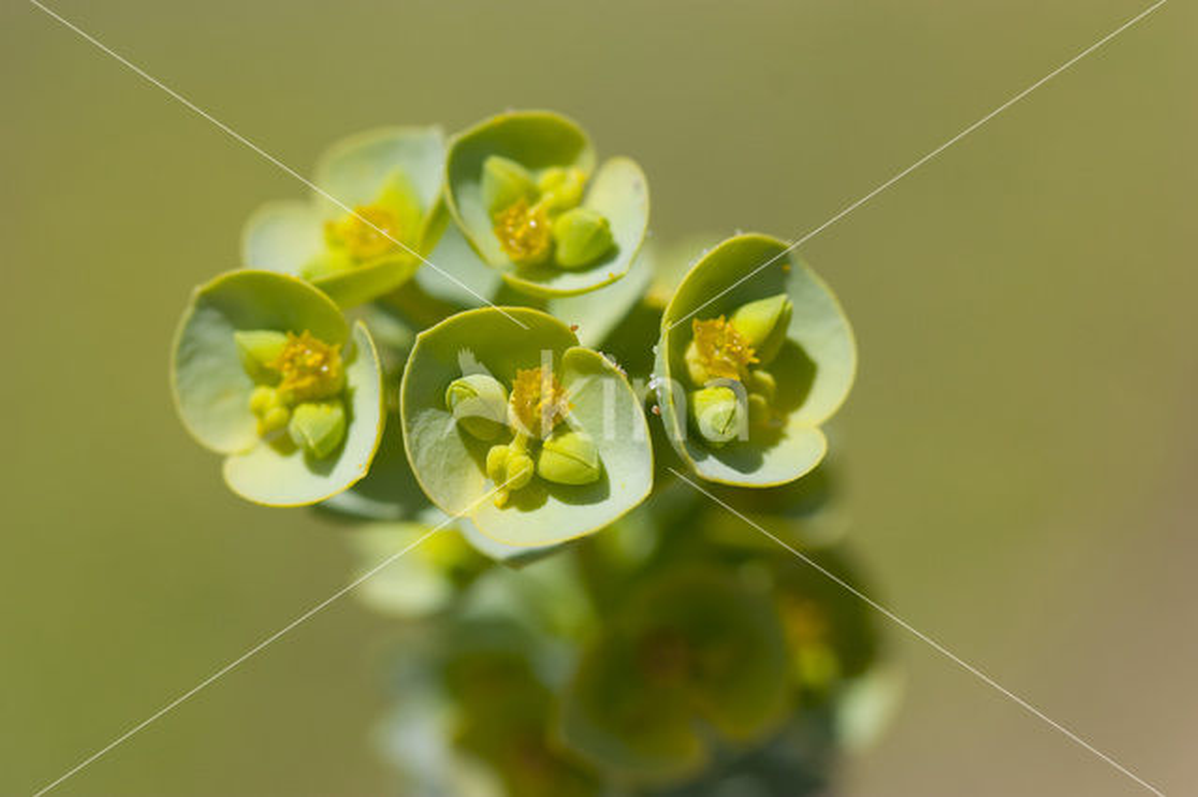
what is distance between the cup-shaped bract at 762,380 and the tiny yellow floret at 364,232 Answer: 0.020 m.
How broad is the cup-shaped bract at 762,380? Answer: 0.008 m.
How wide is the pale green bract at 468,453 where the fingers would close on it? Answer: 0.011 m.
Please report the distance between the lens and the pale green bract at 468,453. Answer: 0.052 m.
